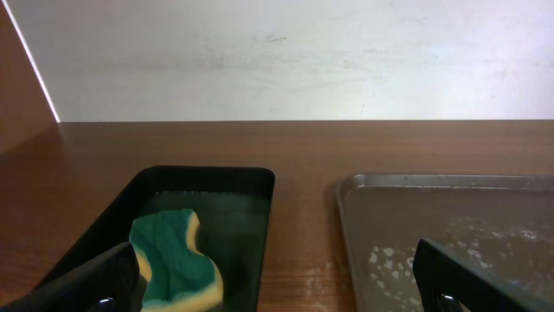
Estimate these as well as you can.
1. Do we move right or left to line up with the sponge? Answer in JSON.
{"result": "left"}
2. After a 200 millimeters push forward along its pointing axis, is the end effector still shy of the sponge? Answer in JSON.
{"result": false}
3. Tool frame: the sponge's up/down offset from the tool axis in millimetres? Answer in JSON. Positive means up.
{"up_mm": -133}
